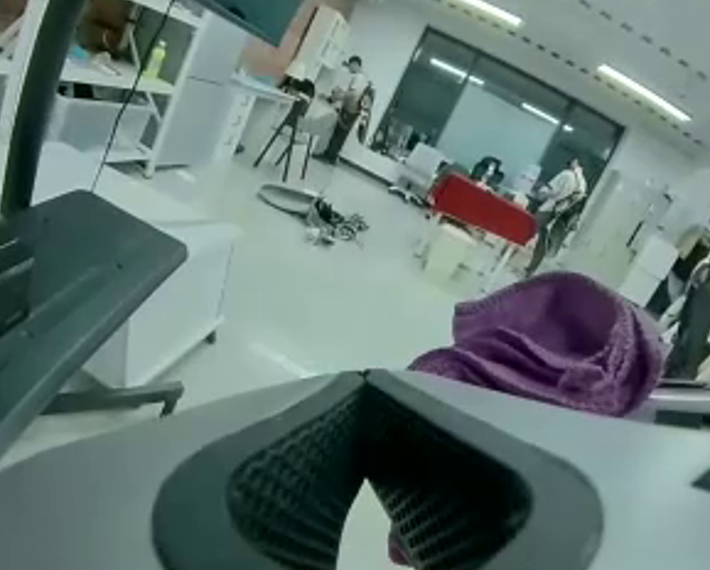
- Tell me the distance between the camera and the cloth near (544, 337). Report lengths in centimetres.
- approx. 15 centimetres
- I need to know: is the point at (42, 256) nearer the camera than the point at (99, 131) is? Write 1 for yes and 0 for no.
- 1
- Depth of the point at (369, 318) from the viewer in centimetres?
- approx. 204 centimetres
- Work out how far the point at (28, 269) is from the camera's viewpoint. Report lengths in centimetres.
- approx. 32 centimetres
